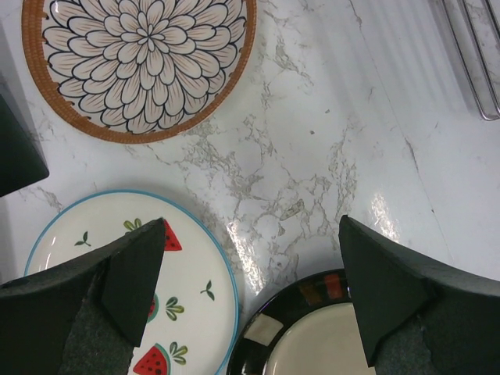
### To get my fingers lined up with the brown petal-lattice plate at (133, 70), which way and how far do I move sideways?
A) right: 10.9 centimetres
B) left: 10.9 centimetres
B

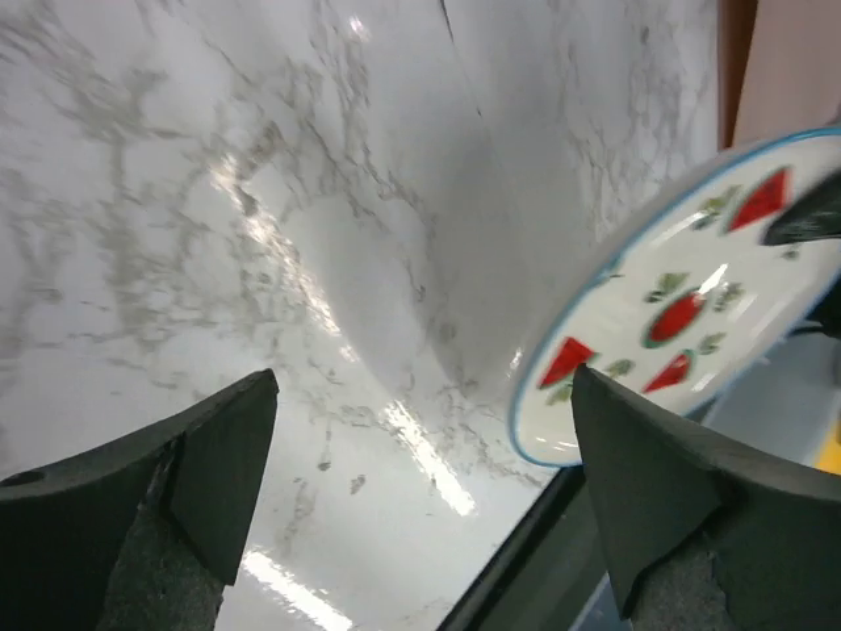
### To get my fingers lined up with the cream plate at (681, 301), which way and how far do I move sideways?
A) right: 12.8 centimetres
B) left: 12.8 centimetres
A

